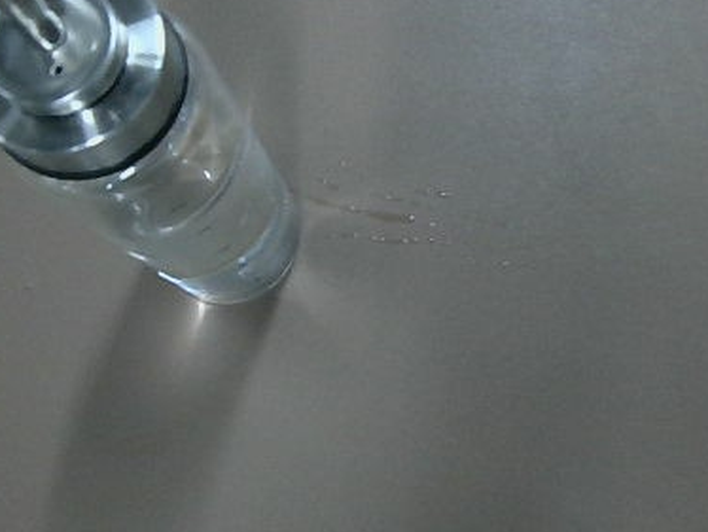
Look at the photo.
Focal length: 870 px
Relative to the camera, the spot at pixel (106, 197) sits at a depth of 24.4 centimeters.
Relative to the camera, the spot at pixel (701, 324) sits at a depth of 34.0 centimeters.
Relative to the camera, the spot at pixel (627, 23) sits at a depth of 37.0 centimeters.
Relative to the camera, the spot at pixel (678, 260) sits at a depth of 34.7 centimeters.
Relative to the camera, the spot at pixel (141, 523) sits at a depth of 35.2 centimeters.
